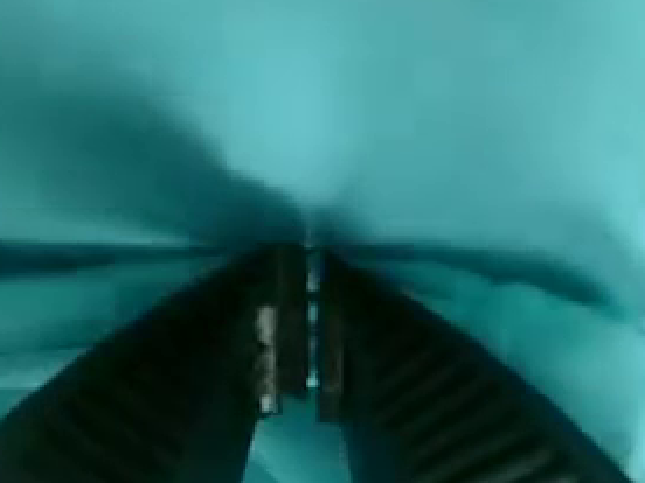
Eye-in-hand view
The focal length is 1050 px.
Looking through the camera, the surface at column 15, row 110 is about 14.1 centimeters away.
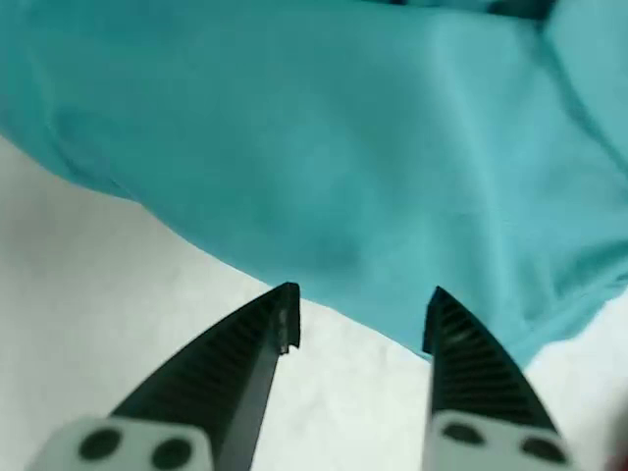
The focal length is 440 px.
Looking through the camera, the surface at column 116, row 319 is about 19.1 centimeters away.
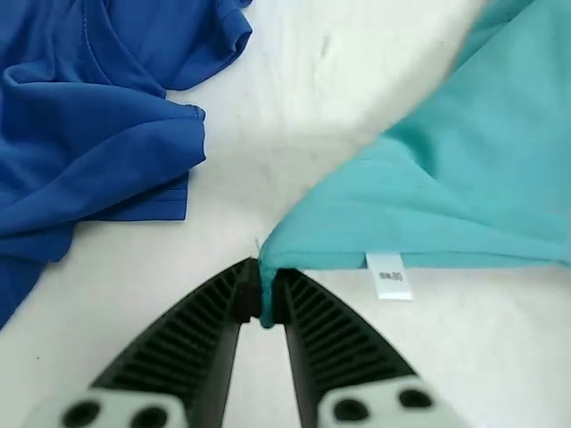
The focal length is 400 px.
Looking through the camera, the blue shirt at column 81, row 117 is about 19.8 centimeters away.
